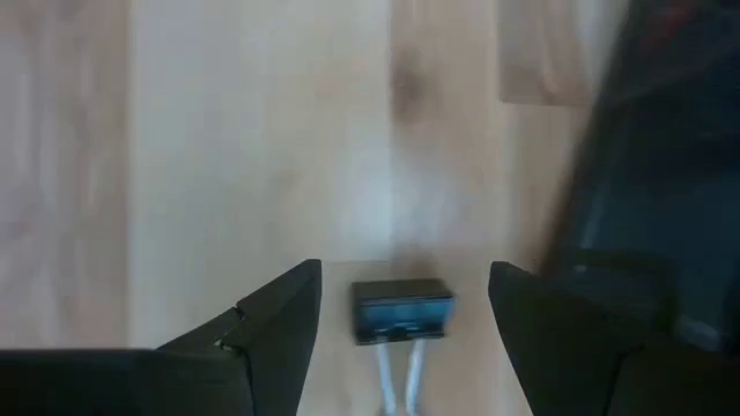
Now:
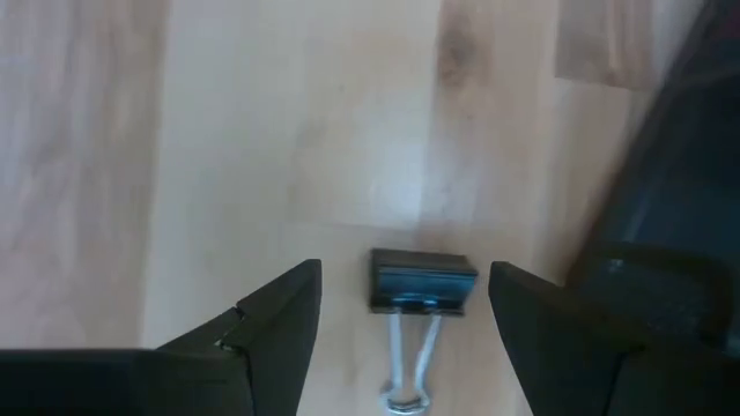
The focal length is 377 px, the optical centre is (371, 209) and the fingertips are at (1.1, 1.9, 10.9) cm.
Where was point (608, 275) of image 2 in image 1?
[574, 281]
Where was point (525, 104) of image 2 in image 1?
[476, 130]
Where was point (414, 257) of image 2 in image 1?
[392, 286]
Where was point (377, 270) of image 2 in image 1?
[359, 303]
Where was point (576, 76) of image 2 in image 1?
[519, 100]
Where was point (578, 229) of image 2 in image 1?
[541, 241]
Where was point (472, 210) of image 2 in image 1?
[440, 235]
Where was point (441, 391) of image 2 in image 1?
[432, 411]
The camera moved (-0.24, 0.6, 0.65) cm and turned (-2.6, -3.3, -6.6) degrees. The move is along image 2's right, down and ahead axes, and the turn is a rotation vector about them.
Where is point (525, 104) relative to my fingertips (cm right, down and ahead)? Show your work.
In image 1: (476, 130)
Lens distortion: small
Without the rotation = (476, 130) rotated by (2.6, 3.3, 6.6) degrees = (511, 125)
Shift in y = 125 - 104 = 21 px
Pixels from centre = 125 - 209 = -84 px
Depth = (focal length * move down - pixels from centre * move ahead) / shift = (377 * 0.6 - (-84) * 0.65) / 21 = (226.2 - (-54.6)) / 21 = 280.8 / 21 = 13.4 cm
Right of the camera = (x - centre x) * depth / focal length = (525 - 371) * 13.4 / 377 = 5.5 cm
Down from the camera = (y - centre y) * depth / focal length = (104 - 209) * 13.4 / 377 = -3.7 cm
Offset = (right, down, depth) - fingertips = (5.5, -3.7, 13.4) - (1.1, 1.9, 10.9) = (4.4, -5.6, 2.5) cm
Between the fingers? no
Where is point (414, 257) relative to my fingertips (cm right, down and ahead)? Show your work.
In image 1: (392, 286)
Lens distortion: small
Without the rotation = (392, 286) rotated by (2.6, 3.3, 6.6) degrees = (406, 272)
Shift in y = 272 - 257 = 15 px
Pixels from centre = 272 - 209 = 63 px
Depth = (focal length * move down - pixels from centre * move ahead) / shift = (377 * 0.6 - 63 * 0.65) / 15 = (226.2 - 40.95) / 15 = 185.25 / 15 = 12.3 cm
Right of the camera = (x - centre x) * depth / focal length = (414 - 371) * 12.3 / 377 = 1.4 cm
Down from the camera = (y - centre y) * depth / focal length = (257 - 209) * 12.3 / 377 = 1.6 cm
Offset = (right, down, depth) - fingertips = (1.4, 1.6, 12.3) - (1.1, 1.9, 10.9) = (0.3, -0.3, 1.4) cm
Between the fingers? maybe
